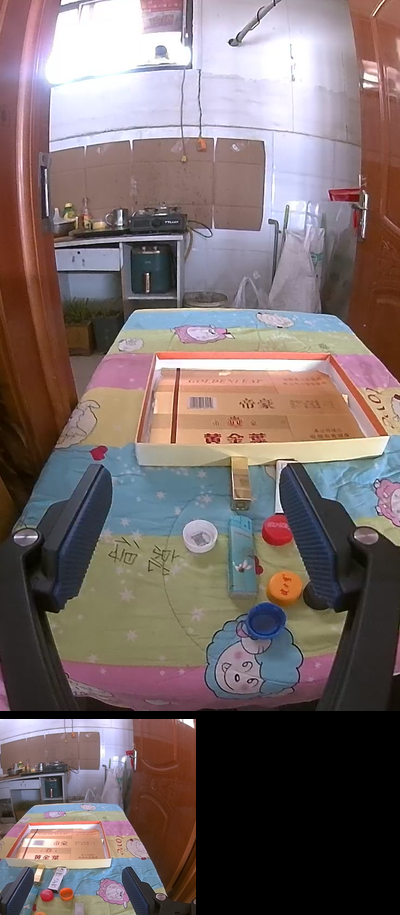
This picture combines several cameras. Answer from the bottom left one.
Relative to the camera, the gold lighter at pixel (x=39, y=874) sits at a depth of 30.2 cm.
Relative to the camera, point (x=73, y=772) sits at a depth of 217.2 cm.
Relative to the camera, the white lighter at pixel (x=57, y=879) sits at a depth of 30.0 cm.
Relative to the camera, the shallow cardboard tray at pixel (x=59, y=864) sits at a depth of 34.0 cm.
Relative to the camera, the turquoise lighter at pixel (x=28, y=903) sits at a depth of 22.7 cm.
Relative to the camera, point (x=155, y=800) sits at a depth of 83.9 cm.
